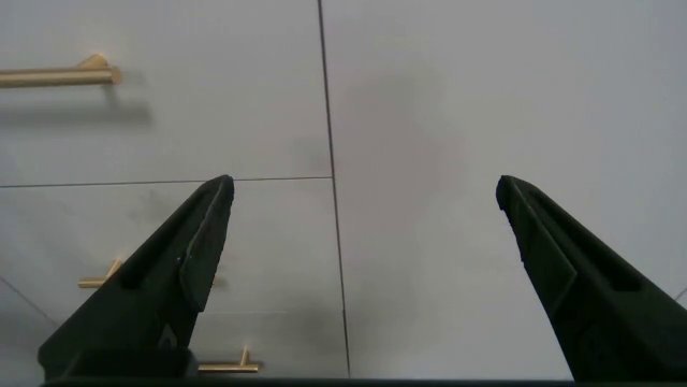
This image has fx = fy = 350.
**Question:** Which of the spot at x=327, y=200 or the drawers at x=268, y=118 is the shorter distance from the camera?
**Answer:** drawers at x=268, y=118

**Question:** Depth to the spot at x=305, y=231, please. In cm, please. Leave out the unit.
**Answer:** 36.7

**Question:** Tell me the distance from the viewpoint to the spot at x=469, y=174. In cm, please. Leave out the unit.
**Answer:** 31.3

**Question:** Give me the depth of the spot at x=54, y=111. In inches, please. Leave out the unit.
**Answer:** 10.5

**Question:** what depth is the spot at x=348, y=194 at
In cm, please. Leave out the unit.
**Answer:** 32.9

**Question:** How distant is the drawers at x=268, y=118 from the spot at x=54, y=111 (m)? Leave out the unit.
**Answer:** 0.164

